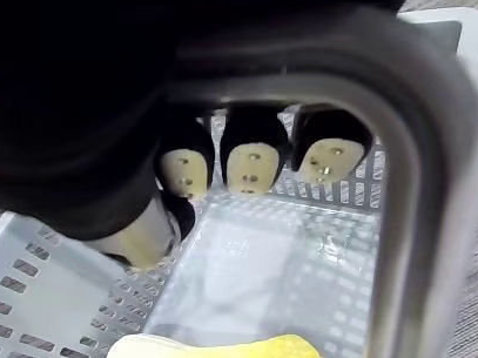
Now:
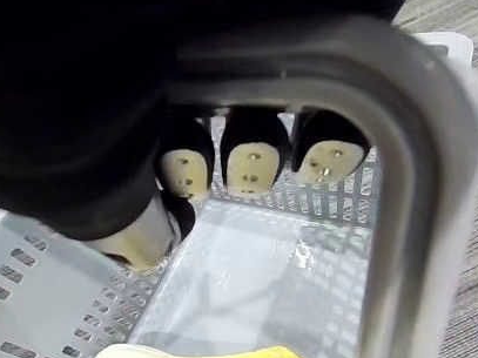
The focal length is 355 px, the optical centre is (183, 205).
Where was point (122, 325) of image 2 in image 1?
[144, 311]
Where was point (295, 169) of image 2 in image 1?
on the gripper
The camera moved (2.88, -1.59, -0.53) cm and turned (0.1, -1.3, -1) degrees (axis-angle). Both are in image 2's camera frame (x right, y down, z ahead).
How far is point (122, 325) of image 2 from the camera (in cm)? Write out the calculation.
In image 1: (144, 311)
Lens distortion: small
With the camera's turn undone = (144, 311) rotated by (-0.1, 1.3, 1) degrees = (150, 311)
Shift in x = 150 - 122 = 28 px
Pixels from centre = 150 - 183 = -33 px
Depth = (focal length * move right - pixels from centre * move ahead) / shift = (355 * 2.88 - (-33) * (-0.53)) / 28 = (1022.4 - 17.49) / 28 = 1004.91 / 28 = 35.9 cm
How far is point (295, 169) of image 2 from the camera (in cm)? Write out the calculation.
In image 1: it moves with the camera, so can't triangulate
Estimated depth ≈ 10.3 cm
